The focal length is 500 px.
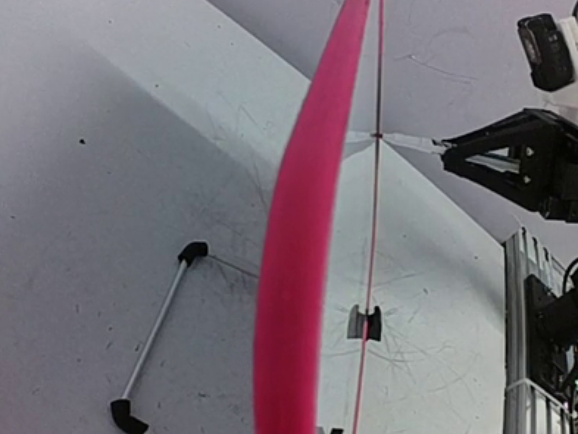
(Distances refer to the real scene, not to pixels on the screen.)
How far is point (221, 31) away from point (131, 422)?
20.20 inches

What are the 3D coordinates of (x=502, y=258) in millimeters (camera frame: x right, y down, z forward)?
(307, 60, 675)

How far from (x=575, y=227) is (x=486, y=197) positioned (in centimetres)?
16.0

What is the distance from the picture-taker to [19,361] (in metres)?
0.25

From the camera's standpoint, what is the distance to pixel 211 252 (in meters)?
0.38

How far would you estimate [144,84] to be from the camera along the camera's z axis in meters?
0.47

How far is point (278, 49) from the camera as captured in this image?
70.5cm

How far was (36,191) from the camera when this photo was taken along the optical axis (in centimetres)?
32.4

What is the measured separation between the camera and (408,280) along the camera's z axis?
0.51 metres

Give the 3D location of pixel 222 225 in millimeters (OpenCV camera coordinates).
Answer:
(-54, 7, 410)

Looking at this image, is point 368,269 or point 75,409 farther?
point 368,269

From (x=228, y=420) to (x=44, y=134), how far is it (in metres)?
0.25

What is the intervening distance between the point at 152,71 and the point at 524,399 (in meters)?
0.52

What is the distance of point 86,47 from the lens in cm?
45.2

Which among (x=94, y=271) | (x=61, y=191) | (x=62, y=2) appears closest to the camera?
(x=94, y=271)

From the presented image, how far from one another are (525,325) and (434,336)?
168mm

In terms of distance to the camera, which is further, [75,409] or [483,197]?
[483,197]

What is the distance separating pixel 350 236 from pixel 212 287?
0.18 m

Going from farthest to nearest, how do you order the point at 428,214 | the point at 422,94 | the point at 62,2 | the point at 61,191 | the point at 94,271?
1. the point at 422,94
2. the point at 428,214
3. the point at 62,2
4. the point at 61,191
5. the point at 94,271

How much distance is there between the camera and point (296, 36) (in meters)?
0.69

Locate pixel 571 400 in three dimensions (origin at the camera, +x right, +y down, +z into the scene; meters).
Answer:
(0.334, 0.221, 0.503)

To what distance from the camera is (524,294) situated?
60.8cm
